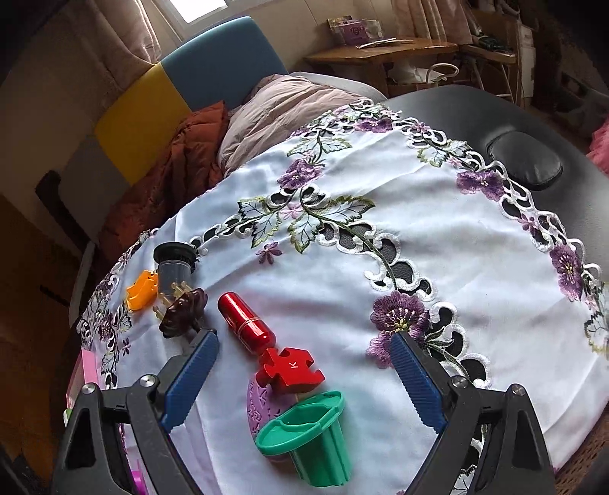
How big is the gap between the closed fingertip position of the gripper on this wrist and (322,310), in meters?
0.065

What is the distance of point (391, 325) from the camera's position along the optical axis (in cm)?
16.4

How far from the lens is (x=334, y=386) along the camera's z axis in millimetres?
157

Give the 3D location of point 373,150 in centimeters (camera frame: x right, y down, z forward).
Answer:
(9.2, -15.1, 26.8)

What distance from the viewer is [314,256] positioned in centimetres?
22.4

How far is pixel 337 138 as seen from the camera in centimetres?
30.9

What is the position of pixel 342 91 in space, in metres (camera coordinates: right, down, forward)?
(0.088, -0.388, 0.408)

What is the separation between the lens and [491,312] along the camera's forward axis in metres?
0.133

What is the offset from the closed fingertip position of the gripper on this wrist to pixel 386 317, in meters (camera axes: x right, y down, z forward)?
(0.062, 0.003, 0.039)

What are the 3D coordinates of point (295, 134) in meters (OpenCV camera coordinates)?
(-0.013, -0.240, 0.378)

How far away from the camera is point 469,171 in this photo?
0.662 feet

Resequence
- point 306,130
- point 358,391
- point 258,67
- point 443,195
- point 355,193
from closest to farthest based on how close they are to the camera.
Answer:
point 358,391 → point 443,195 → point 355,193 → point 306,130 → point 258,67

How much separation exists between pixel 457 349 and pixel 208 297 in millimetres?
247

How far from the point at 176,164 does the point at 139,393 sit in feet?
1.986

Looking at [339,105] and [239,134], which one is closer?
[339,105]

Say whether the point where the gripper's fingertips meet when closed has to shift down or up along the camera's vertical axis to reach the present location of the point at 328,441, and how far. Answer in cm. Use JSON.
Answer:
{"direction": "down", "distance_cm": 6.5}

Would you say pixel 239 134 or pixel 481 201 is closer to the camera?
pixel 481 201

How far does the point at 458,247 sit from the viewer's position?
0.560ft

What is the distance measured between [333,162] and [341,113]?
0.165 metres

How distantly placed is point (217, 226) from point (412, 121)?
0.327 m

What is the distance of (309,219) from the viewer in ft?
0.822

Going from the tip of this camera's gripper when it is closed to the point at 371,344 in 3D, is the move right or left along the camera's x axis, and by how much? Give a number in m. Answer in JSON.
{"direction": "right", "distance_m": 0.050}

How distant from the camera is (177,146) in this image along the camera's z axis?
19.64 inches

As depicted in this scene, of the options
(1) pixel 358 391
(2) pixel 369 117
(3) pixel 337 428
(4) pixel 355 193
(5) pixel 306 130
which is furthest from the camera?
(5) pixel 306 130

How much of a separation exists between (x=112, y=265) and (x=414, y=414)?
789mm

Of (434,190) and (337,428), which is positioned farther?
(434,190)

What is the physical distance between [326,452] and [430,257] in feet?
0.546
